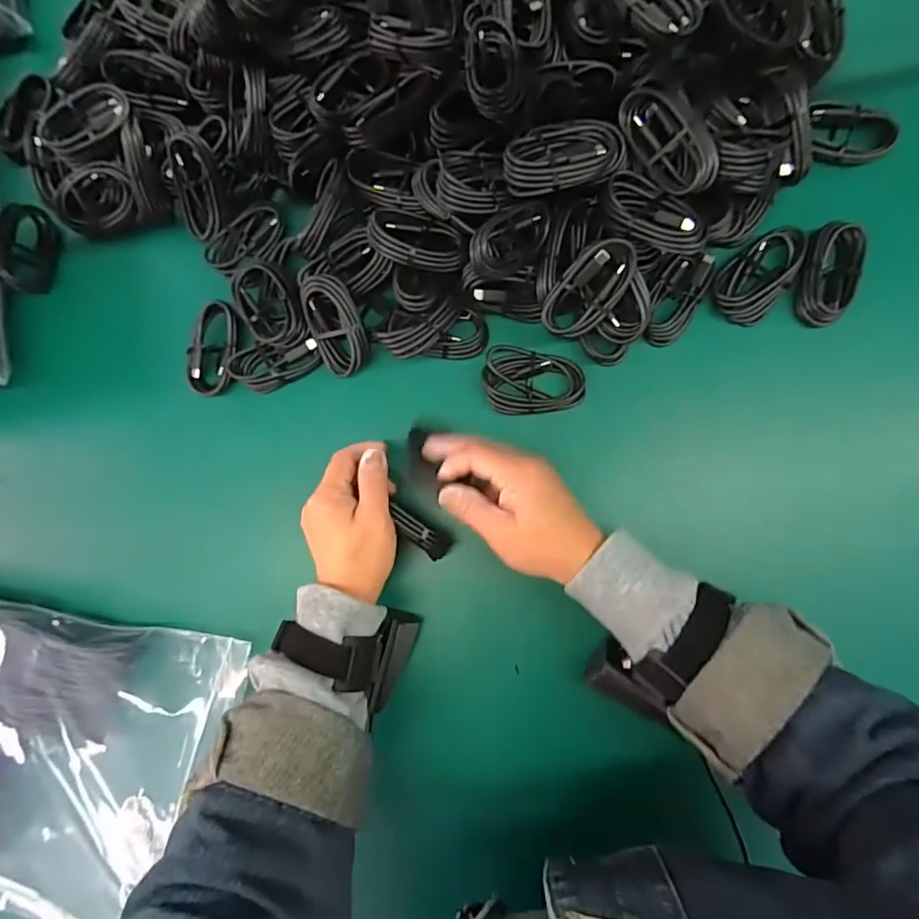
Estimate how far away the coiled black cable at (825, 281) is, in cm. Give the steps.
Opposite edges: (844, 221), (815, 328)
True span ≈ 8.2 cm
Span in the image = √((844 - 815)² + (328 - 221)²) = 111 px
Focal length ≈ 530 px
Depth = focal length × true span / span in the image = 530 × 8.2 / 111 = 39.2 cm
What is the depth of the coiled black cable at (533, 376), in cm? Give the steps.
Opposite edges: (481, 380), (585, 380)
True span ≈ 8.0 cm
Span in the image = 585 - 481 = 104 px
Depth = focal length × true span / span in the image = 530 × 8.0 / 104 = 40.8 cm
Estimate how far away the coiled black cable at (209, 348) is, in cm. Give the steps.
Opposite edges: (219, 300), (205, 396)
True span ≈ 7.9 cm
Span in the image = √((219 - 205)² + (396 - 300)²) = 97 px
Depth = focal length × true span / span in the image = 530 × 7.9 / 97 = 43.2 cm
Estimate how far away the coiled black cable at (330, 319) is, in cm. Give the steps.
Opposite edges: (317, 273), (351, 376)
True span ≈ 8.3 cm
Span in the image = √((351 - 317)² + (376 - 273)²) = 108 px
Depth = focal length × true span / span in the image = 530 × 8.3 / 108 = 40.7 cm
